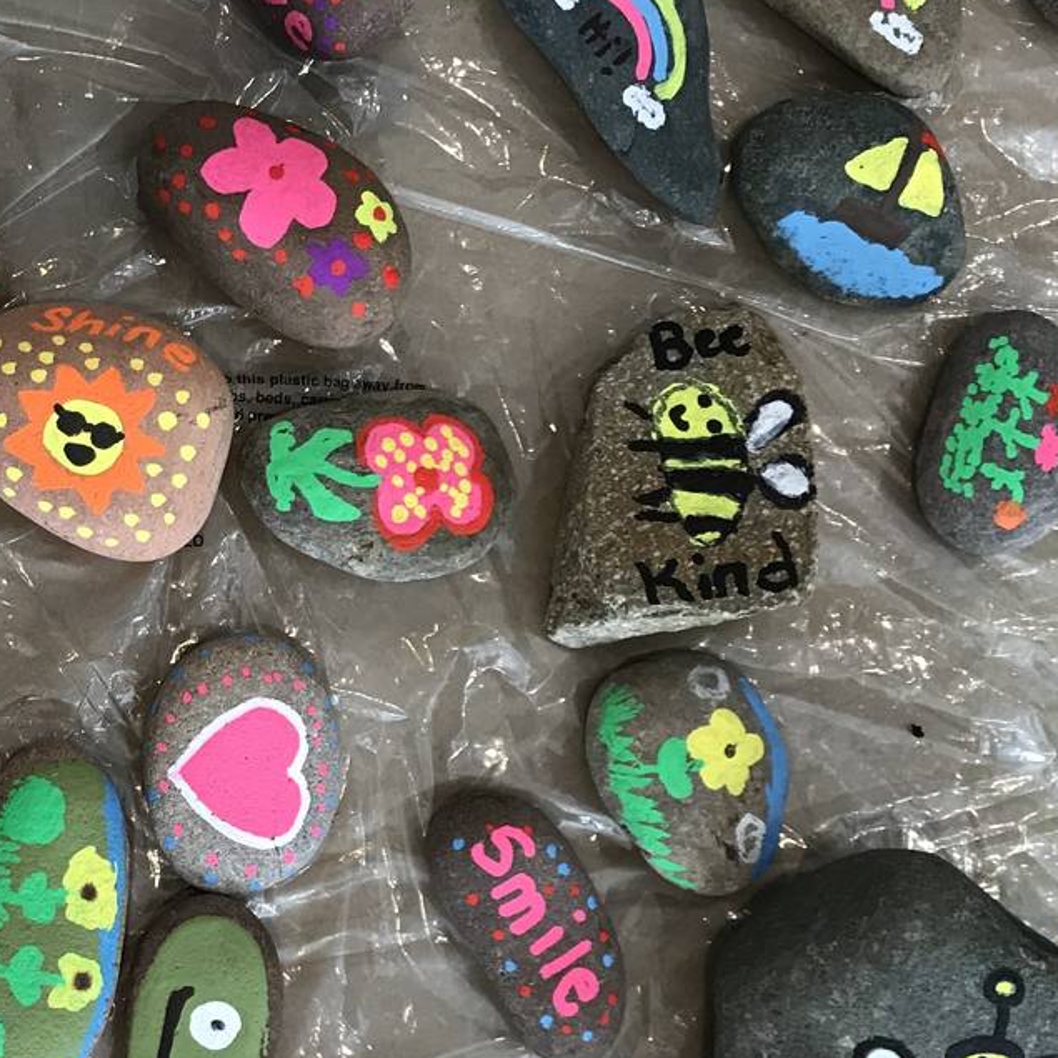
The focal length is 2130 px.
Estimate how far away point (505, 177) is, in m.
0.530
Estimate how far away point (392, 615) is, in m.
0.523
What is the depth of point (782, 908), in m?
0.518
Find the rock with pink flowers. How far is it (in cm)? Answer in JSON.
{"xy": [279, 220], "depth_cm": 49.6}
